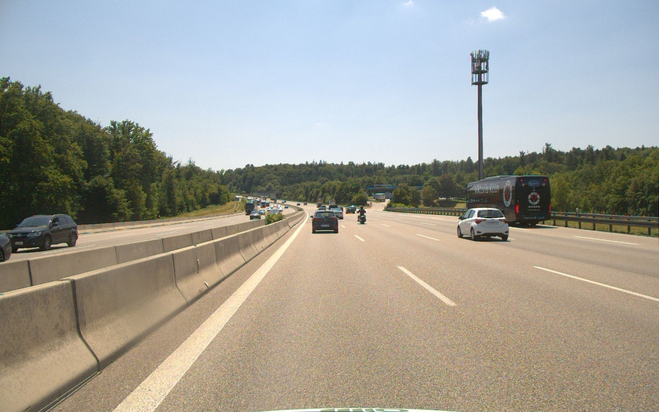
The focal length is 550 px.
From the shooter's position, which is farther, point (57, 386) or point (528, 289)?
point (528, 289)

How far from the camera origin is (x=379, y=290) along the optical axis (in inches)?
439

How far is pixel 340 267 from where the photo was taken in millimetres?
15714

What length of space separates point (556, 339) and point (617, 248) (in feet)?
58.1

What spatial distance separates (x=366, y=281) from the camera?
41.5 ft

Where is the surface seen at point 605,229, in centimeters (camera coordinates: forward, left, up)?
(3562, -1741, -167)

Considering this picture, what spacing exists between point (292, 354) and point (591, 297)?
6.63m

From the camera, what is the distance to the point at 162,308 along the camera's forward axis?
25.0 feet

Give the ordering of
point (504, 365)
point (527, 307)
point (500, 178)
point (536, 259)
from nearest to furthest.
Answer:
point (504, 365), point (527, 307), point (536, 259), point (500, 178)

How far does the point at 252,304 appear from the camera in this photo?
9.60 meters

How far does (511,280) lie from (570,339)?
5.93m

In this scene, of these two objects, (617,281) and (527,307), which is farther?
(617,281)

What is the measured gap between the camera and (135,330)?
6.28 metres

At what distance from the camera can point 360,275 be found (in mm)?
13874

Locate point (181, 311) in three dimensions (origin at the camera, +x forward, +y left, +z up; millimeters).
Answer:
(8129, 2252, -1523)

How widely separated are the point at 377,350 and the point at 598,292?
24.5 feet

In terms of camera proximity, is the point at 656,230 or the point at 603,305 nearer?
the point at 603,305

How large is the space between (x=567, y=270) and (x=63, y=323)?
13186 mm

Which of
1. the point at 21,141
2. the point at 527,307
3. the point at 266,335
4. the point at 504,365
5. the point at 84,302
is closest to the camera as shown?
the point at 84,302

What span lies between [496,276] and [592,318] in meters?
5.35

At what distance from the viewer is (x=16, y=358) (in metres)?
4.03

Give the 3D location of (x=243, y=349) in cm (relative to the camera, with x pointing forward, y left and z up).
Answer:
(644, 107, -162)

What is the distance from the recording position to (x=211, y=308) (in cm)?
912
